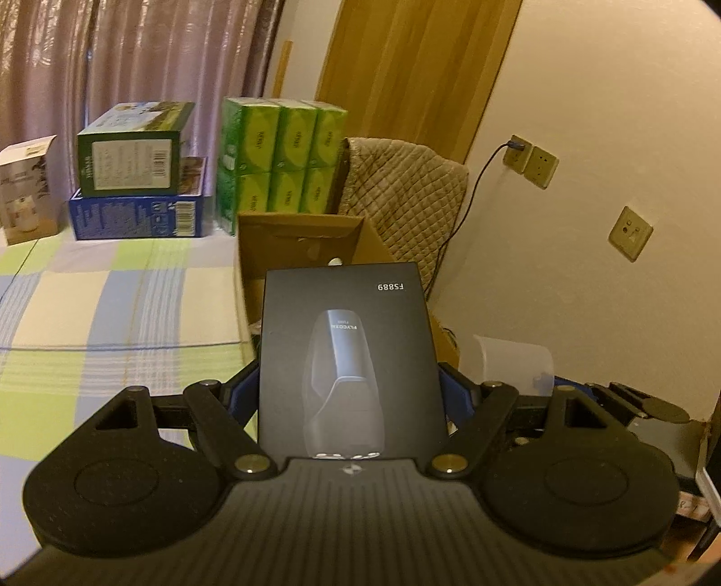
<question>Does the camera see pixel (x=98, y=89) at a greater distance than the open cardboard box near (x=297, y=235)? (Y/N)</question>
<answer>Y</answer>
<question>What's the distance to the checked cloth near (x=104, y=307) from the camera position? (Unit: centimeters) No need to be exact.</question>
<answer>around 42 centimeters</answer>
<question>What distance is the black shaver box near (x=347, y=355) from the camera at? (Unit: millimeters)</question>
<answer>around 138 millimeters</answer>
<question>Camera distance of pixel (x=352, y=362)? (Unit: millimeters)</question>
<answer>around 136 millimeters</answer>
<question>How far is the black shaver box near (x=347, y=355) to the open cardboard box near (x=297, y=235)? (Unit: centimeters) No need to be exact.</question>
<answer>around 42 centimeters</answer>
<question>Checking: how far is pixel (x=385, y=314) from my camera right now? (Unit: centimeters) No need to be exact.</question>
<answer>around 15 centimeters</answer>
